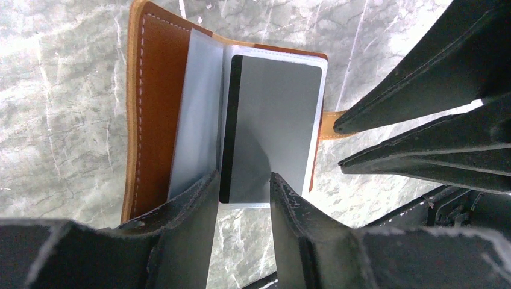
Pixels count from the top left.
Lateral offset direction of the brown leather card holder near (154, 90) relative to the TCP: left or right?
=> Compared with the jaws, the brown leather card holder near (154, 90) is off to the left.
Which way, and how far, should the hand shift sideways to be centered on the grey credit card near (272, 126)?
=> In the left-right direction, the grey credit card near (272, 126) is displaced from the claw by 1.6 cm to the right.
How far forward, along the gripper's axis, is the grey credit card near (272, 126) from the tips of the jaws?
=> Measured along the approach axis, the fingertips are short of the grey credit card near (272, 126) by 2.4 cm.
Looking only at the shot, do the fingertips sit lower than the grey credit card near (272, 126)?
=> Yes.
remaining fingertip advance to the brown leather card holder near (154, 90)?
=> The along-axis distance from the fingertips to the brown leather card holder near (154, 90) works out to 1.1 cm.
